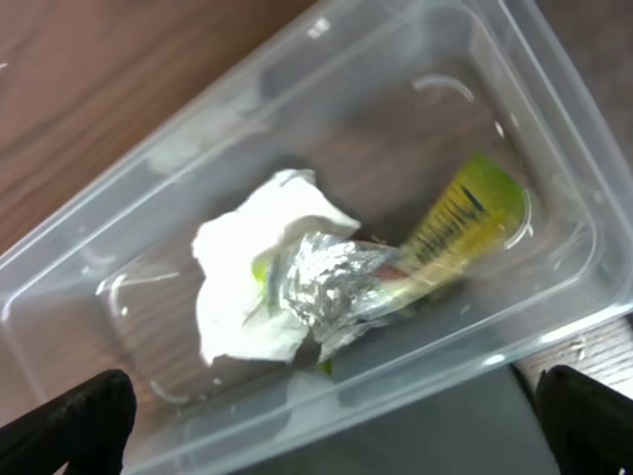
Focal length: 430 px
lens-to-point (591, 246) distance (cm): 14.5
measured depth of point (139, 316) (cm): 31.2
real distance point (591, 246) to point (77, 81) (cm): 32.6
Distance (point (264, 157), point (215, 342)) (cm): 11.4
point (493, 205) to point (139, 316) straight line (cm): 25.0
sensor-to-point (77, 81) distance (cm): 30.4
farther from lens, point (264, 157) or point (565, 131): point (264, 157)
